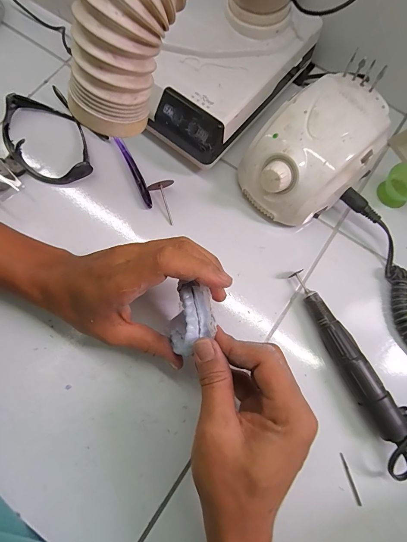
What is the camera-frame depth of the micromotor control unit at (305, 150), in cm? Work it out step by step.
Edges: (245, 197), (386, 66)
True span across the line of sight ≈ 20.3 cm
Span in the image = √((386 − 245)² + (197 − 66)²) = 192 px
Focal length ≈ 300 px
Depth = focal length × true span / span in the image = 300 × 20.3 / 192 = 31.7 cm
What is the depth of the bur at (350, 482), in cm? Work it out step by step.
Edges: (340, 452), (360, 506)
True span across the line of sight ≈ 5.3 cm
Span in the image = √((360 − 340)² + (506 − 452)²) = 58 px
Depth = focal length × true span / span in the image = 300 × 5.3 / 58 = 27.4 cm
